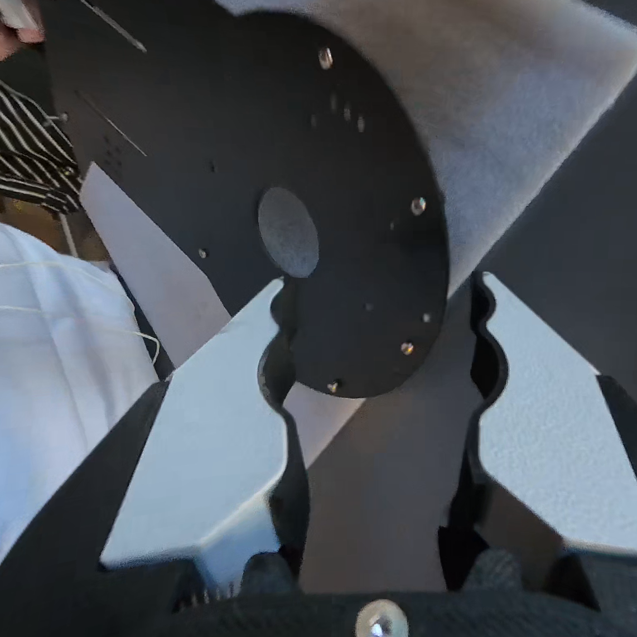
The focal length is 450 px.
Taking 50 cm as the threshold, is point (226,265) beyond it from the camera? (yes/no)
no
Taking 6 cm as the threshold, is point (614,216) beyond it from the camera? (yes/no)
yes
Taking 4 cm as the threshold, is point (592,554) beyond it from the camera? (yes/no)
yes
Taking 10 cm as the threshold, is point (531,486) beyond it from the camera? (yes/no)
no
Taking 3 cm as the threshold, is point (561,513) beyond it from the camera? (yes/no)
yes
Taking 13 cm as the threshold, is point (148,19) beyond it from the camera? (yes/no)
yes
